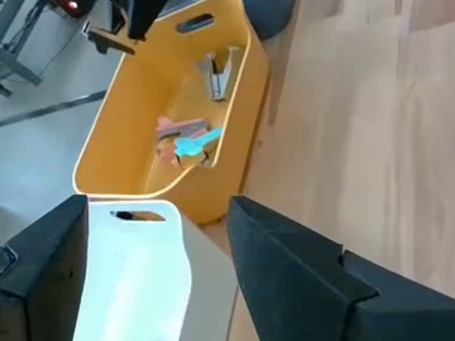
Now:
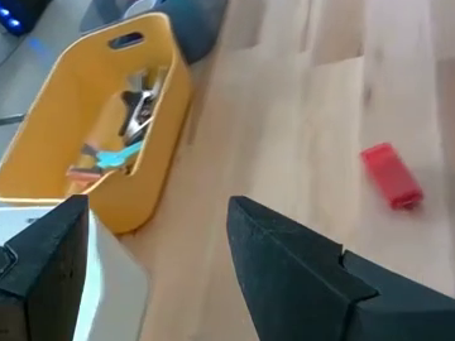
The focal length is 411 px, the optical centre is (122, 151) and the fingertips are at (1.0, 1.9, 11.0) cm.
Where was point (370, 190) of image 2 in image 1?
out of view
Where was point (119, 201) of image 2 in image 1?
[201, 192]
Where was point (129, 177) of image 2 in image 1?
[211, 168]
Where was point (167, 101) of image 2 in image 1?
[244, 84]
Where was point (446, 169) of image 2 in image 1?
out of view
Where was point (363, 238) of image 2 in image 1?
out of view
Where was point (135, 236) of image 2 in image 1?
[220, 226]
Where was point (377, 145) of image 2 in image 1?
out of view
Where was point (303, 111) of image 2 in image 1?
[402, 84]
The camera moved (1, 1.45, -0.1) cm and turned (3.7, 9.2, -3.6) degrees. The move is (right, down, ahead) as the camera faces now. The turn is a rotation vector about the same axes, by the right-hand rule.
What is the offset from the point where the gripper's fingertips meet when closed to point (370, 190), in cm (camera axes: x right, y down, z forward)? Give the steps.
Match in image 1: out of view, so can't triangulate
Depth by eye ~ 25.3 cm
Right of the camera ~ 15.5 cm
Down from the camera ~ 2.4 cm
Offset = (right, down, depth) - fingertips = (15.5, 2.4, 25.3) - (1.0, 1.9, 11.0) = (14.5, 0.5, 14.3) cm
Would closing now pinch that exact spot? no
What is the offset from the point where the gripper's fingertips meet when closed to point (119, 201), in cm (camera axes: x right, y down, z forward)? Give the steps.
Match in image 1: (201, 192)
Lens distortion: small
With the camera's turn undone = (201, 192) rotated by (-3.7, -9.2, 3.6) degrees = (131, 221)
Parallax in y = 221 - 201 = 20 px
Pixels from centre = 221 - 151 = 70 px
Depth = (focal length * move down - pixels from centre * move ahead) / parallax = (411 * 1.45 - 70 * (-0.1)) / 20 = (595.95 - (-7)) / 20 = 602.95 / 20 = 30.1 cm
Right of the camera = (x - centre x) * depth / focal length = (119 - 122) * 30.1 / 411 = -0.2 cm
Down from the camera = (y - centre y) * depth / focal length = (201 - 151) * 30.1 / 411 = 3.7 cm
Offset = (right, down, depth) - fingertips = (-0.2, 3.7, 30.1) - (1.0, 1.9, 11.0) = (-1.2, 1.8, 19.1) cm
Would closing now pinch that exact spot? no
